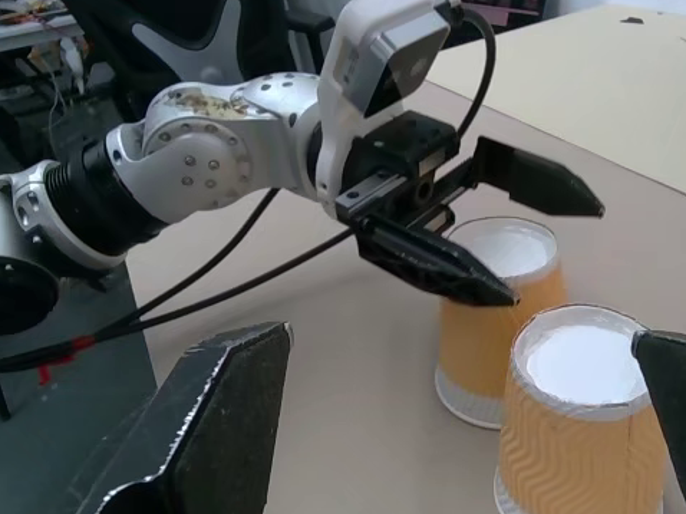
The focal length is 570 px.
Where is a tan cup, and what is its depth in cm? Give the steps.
Position in the image: (515, 247)
Edges: (487, 426), (514, 218)
Apparent size = sqrt((514 - 487)^2 + (426 - 218)^2) = 210 px
Real size ≈ 10.3 cm
Depth = focal length * real size / apparent size = 570 * 10.3 / 210 = 28.0 cm
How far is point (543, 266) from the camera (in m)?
0.245
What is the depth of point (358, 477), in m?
0.269
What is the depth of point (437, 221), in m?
0.300
